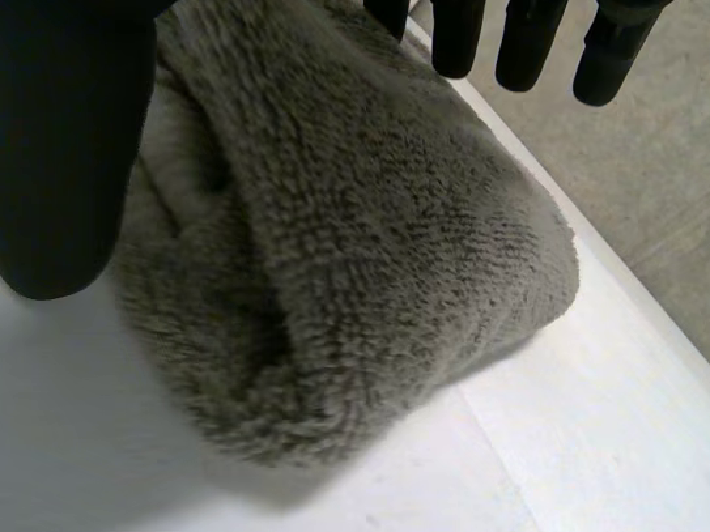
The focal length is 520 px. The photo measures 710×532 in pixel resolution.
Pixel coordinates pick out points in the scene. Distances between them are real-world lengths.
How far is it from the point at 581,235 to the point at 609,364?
298 millimetres

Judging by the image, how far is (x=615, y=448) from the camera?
22.7 cm

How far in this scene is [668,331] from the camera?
1.742 feet

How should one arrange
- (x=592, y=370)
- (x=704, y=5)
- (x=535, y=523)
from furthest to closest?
(x=704, y=5) → (x=592, y=370) → (x=535, y=523)

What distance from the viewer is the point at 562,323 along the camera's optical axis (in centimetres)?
29.0

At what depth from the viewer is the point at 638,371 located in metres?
0.326

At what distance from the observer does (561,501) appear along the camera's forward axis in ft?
0.570

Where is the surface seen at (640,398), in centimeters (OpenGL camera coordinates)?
(16.3, -7.6, -29.2)

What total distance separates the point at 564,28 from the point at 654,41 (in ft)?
0.415

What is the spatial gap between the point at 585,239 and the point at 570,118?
0.230 meters

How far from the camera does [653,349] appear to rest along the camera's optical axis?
1.273 feet

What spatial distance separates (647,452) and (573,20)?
654 millimetres

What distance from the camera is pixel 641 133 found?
64.0cm

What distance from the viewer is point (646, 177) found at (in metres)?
0.632

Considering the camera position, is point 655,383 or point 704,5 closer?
point 655,383

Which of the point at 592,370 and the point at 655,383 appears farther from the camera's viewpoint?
the point at 655,383

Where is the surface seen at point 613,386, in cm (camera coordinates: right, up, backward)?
(13.9, -6.5, -27.5)

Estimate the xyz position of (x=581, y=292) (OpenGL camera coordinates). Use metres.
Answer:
(0.162, -0.019, -0.365)

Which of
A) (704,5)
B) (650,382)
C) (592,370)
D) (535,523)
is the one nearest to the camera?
(535,523)

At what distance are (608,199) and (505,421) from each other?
1.869 feet

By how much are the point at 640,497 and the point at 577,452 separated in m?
0.040

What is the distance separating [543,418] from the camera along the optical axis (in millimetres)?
202
